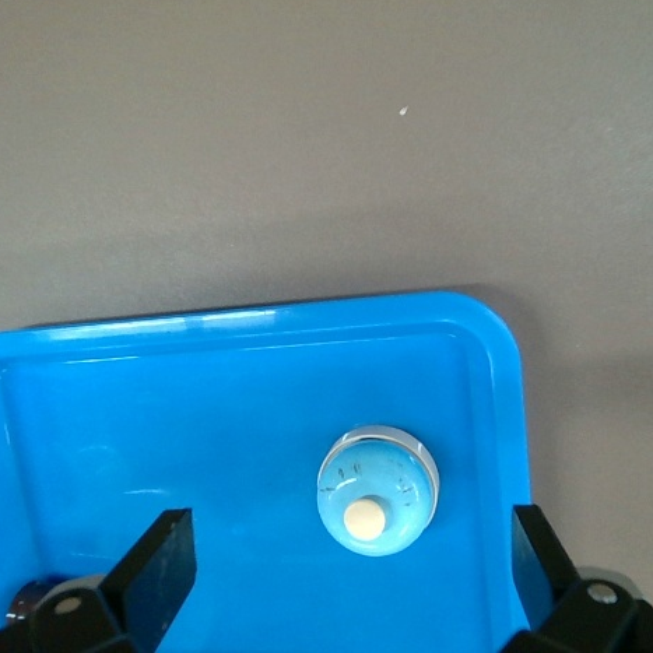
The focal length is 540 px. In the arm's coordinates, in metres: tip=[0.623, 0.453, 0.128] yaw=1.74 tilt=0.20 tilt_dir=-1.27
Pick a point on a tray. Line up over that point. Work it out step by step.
Tray: at (79, 429)
Going straight down, the gripper lands at: (411, 399)
Offset right in the image ~ -0.201 m
Offset up in the image ~ -0.028 m
Image right, in the arm's axes = (cos(yaw), sin(yaw)) = (cos(1.74), sin(1.74)) = (-0.168, 0.986)
Image up, in the arm's axes = (-sin(yaw), cos(yaw)) = (-0.986, -0.168)
Move = offset right * image right + offset up * image up = -0.201 * (-0.168, 0.986) + (-0.028) * (-0.986, -0.168) = (0.061, -0.193) m
New position = tip + move = (0.623, 0.453) + (0.061, -0.193) = (0.684, 0.260) m
Distance to move = sqrt(0.061**2 + (-0.193)**2) = 0.202 m
Lined up to begin with (within 0.02 m)? 0.202 >= 0.02, so no
